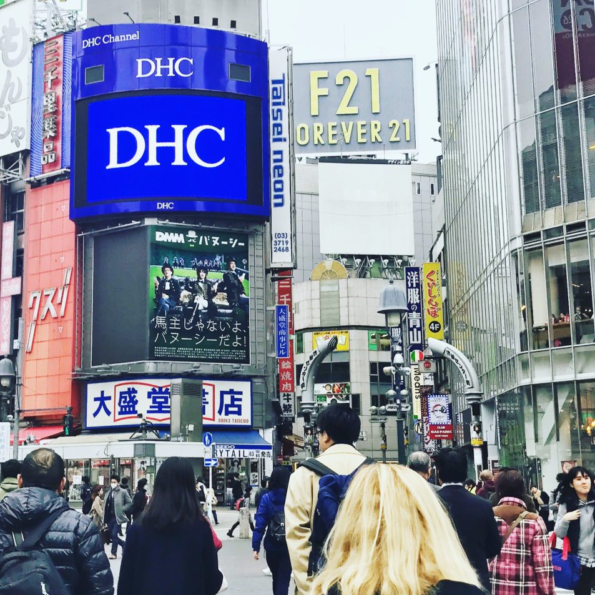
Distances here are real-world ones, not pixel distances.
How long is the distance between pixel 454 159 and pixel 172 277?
1998 cm

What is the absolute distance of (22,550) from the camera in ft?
15.3

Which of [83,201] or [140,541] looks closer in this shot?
[140,541]

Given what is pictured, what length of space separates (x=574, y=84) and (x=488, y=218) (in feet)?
31.5

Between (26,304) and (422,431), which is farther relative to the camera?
(26,304)

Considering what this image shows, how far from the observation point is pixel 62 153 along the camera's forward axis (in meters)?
51.5

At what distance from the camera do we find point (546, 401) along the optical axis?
118 feet

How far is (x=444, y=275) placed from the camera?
74.0m

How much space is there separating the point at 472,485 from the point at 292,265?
93.5ft

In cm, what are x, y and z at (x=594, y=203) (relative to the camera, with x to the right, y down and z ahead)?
(1025, -326, 3515)

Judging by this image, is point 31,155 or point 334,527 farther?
point 31,155

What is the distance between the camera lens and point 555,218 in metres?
36.4

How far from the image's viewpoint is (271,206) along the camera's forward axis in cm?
4932

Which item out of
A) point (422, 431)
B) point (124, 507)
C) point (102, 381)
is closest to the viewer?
point (124, 507)

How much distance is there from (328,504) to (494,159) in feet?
120

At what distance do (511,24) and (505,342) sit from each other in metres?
12.3

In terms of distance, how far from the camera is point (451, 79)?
57762 mm

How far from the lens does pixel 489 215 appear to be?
1734 inches

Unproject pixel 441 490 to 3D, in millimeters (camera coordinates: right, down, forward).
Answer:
(1060, 1420, 7428)

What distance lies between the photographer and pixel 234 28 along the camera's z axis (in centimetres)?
5232

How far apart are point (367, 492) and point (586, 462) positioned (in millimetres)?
33294

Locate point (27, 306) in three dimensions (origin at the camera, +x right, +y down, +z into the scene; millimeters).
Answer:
(-13964, 450, 51482)

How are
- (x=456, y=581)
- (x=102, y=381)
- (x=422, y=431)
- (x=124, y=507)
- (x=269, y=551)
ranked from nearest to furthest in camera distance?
(x=456, y=581) → (x=269, y=551) → (x=124, y=507) → (x=422, y=431) → (x=102, y=381)
